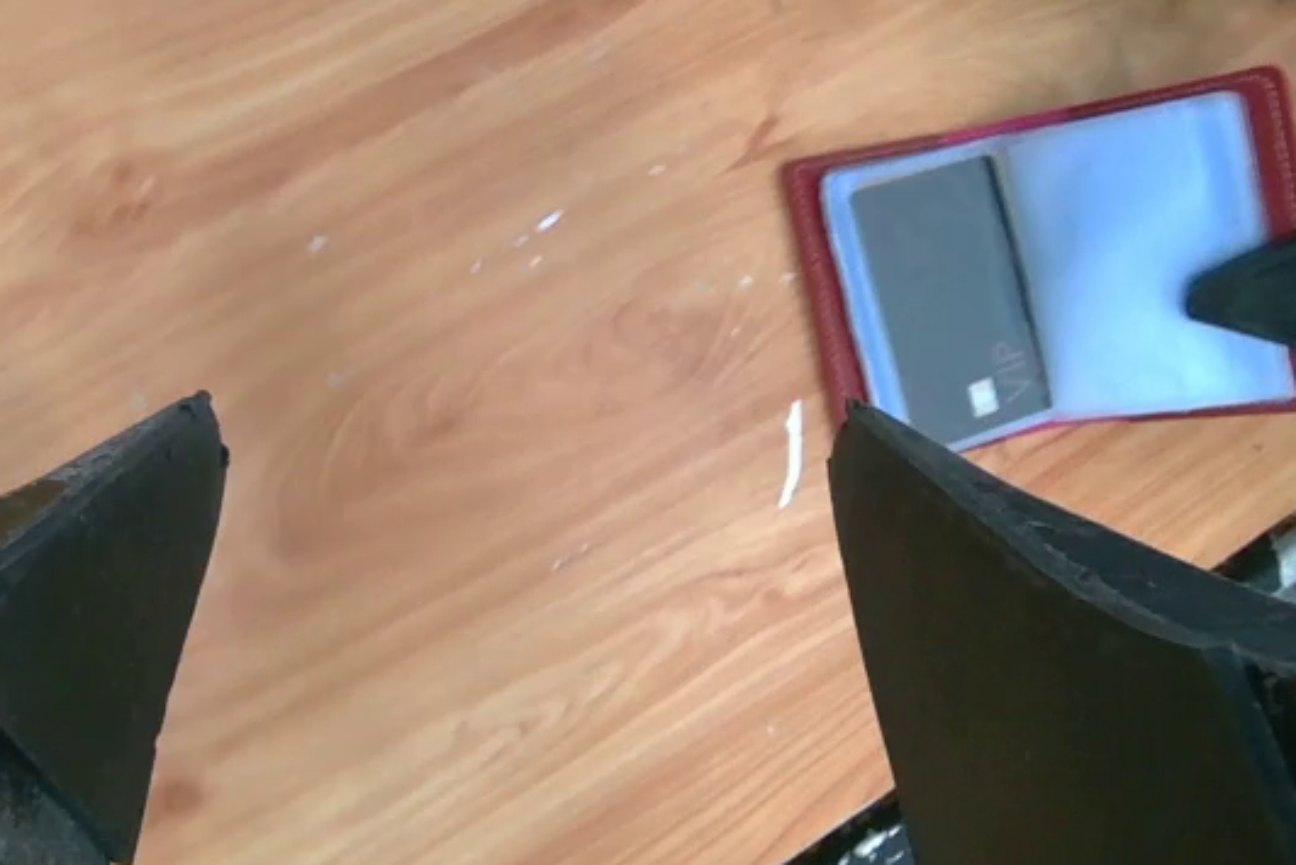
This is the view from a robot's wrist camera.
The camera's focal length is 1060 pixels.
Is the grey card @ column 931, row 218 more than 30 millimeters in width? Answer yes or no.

yes

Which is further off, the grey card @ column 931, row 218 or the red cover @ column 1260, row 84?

grey card

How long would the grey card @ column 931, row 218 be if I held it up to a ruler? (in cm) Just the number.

8.5

